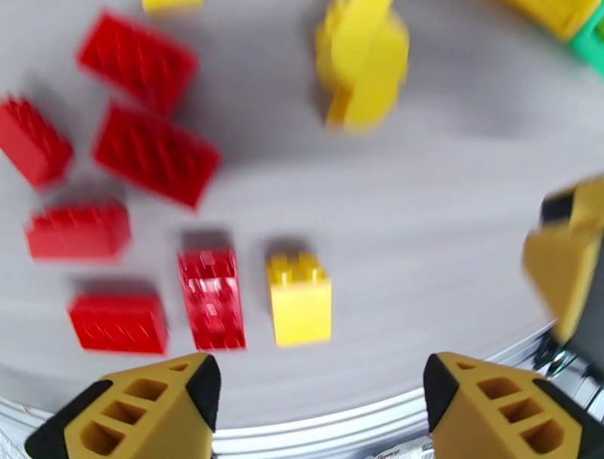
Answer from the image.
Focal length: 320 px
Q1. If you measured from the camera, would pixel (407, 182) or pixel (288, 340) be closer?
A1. pixel (288, 340)

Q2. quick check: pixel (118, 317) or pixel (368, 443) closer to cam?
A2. pixel (118, 317)

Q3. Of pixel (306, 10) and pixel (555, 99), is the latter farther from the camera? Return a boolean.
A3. True

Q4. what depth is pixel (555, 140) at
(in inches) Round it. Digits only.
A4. 9

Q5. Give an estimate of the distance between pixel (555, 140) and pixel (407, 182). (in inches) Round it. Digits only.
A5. 7

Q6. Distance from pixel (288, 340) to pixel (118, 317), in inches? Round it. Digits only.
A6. 4

